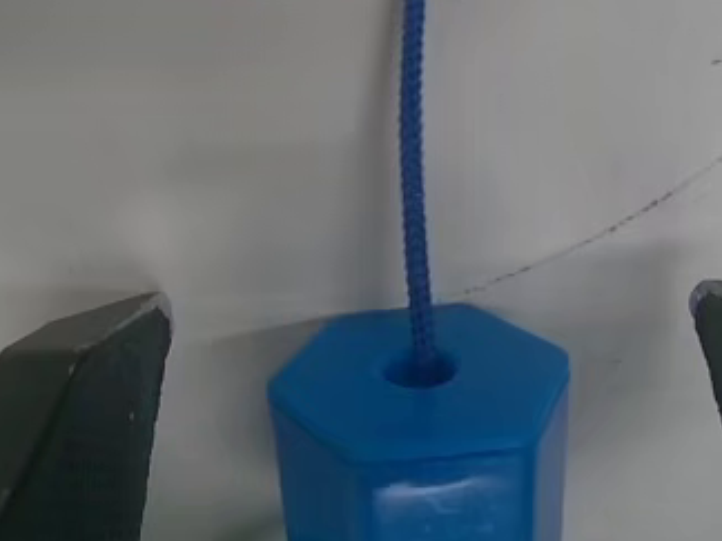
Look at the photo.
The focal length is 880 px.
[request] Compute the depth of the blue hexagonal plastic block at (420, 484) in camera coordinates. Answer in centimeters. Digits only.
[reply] 8.6
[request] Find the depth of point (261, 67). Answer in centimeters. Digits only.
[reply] 9.6
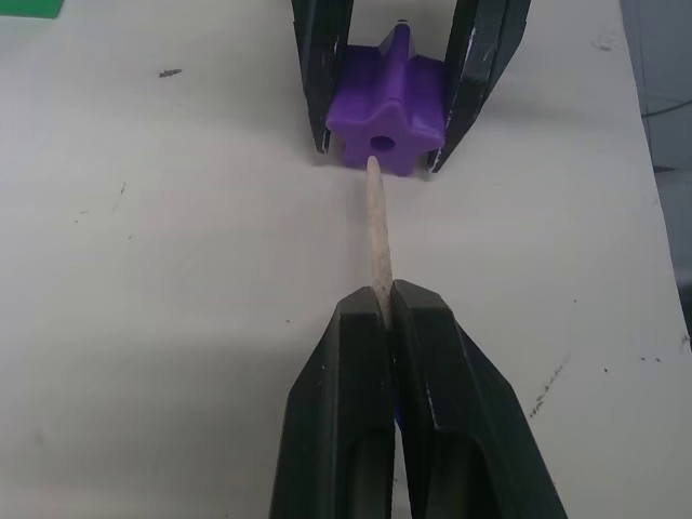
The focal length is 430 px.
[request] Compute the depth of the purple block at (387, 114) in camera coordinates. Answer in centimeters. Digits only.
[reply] 10.7
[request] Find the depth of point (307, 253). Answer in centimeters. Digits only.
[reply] 11.8
